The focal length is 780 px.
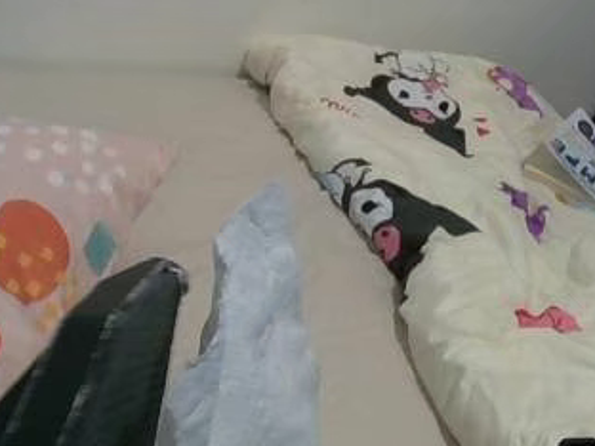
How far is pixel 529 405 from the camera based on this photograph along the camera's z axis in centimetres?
67.5

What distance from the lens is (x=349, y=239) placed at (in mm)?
886

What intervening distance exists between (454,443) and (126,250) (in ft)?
1.148

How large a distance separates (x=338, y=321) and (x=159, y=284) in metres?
0.674

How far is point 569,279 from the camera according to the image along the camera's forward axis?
0.928m

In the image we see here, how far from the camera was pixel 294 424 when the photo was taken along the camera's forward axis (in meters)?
0.121

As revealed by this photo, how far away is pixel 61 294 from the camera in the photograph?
51.9 centimetres

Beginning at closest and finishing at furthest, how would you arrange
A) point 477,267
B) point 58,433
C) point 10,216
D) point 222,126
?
point 58,433
point 10,216
point 477,267
point 222,126

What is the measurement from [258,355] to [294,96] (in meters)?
0.964

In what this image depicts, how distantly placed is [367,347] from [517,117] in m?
0.658

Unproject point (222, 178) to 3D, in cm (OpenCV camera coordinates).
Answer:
(-8.6, -5.3, 90.4)

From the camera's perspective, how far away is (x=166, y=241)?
0.777 meters

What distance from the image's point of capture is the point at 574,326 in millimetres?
807

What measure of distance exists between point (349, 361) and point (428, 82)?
656 mm

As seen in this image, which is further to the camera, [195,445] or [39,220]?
[39,220]

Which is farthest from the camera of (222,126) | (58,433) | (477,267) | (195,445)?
(222,126)

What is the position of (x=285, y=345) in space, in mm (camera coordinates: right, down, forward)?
(-2, 19, 123)

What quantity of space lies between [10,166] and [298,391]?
0.477 meters

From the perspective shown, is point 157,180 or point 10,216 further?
point 157,180

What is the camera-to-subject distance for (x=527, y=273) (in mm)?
882

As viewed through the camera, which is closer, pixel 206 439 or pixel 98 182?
pixel 206 439

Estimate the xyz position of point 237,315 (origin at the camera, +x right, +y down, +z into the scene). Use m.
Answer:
(-0.009, 0.014, 0.115)

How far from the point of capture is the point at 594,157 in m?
1.212
